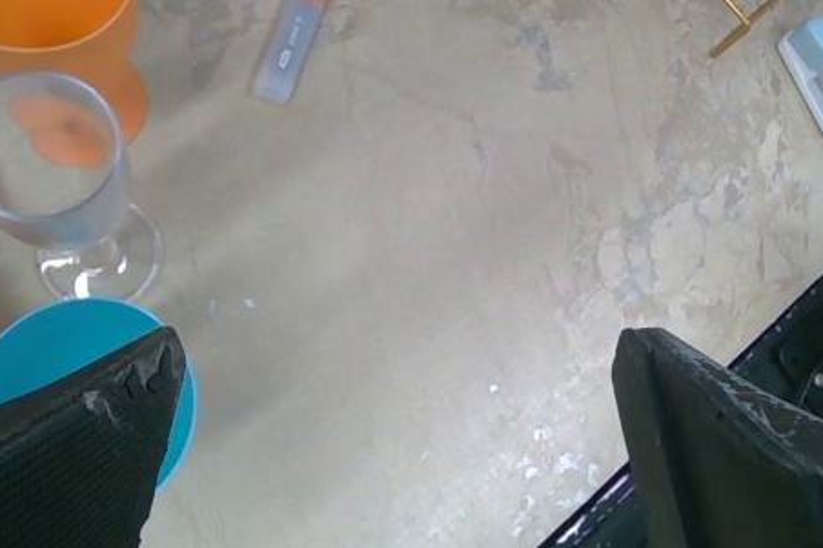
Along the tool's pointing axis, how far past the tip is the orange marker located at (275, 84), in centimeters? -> approx. 32 centimeters
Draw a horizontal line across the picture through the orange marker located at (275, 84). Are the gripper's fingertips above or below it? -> below
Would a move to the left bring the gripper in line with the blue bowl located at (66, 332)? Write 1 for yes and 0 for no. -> 1
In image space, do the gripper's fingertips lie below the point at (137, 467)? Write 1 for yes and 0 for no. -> 0
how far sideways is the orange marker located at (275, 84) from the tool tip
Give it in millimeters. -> left 107 millimeters
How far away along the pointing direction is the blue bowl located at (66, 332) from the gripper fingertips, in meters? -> approx. 0.09 meters
